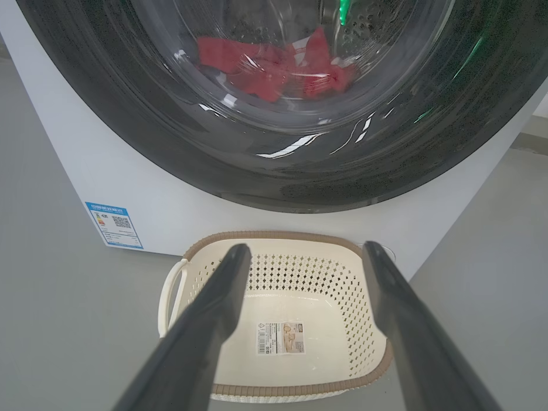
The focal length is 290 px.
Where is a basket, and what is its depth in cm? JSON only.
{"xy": [307, 294], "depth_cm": 52.0}
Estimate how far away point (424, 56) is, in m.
0.28
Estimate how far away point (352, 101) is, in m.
0.33
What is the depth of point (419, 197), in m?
0.40
